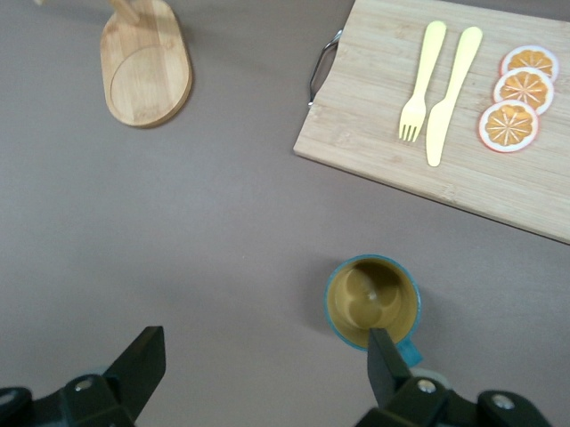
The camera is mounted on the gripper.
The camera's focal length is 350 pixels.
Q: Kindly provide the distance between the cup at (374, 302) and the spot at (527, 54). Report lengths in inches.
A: 12.8
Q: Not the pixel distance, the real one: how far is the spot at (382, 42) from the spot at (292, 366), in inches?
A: 15.9
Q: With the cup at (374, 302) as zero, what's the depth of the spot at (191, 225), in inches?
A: 2.6
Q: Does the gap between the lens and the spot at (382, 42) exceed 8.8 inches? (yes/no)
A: yes
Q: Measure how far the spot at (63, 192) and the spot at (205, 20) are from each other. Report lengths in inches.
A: 13.0
